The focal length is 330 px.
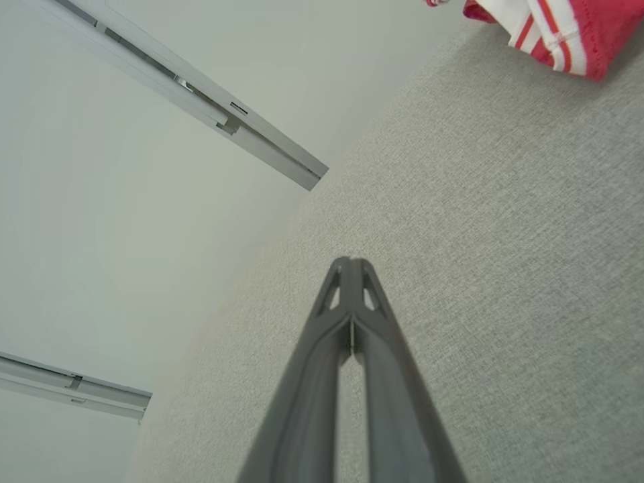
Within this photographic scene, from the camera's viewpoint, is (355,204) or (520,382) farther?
(355,204)

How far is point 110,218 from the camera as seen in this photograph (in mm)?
751

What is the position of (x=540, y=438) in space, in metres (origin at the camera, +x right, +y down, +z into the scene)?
(0.085, 0.077, 0.122)

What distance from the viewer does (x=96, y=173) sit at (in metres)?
0.69

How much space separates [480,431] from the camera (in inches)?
5.51

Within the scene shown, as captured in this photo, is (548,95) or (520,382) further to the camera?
(548,95)

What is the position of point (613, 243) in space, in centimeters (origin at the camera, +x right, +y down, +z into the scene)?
(12.1, 0.1, 12.8)

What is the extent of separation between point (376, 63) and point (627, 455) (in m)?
0.68

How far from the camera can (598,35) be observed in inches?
5.69

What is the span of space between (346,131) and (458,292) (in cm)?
59.5

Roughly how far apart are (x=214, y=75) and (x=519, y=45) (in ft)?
1.90

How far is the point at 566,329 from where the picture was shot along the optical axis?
0.13 m

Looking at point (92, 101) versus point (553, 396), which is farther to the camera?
point (92, 101)

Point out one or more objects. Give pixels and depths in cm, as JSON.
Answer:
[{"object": "garment", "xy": [589, 27], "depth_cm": 14.5}]

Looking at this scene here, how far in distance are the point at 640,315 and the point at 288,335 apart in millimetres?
240

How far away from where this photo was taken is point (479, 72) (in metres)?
0.25

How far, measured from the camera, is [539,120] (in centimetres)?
18.4

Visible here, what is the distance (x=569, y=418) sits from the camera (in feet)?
0.38
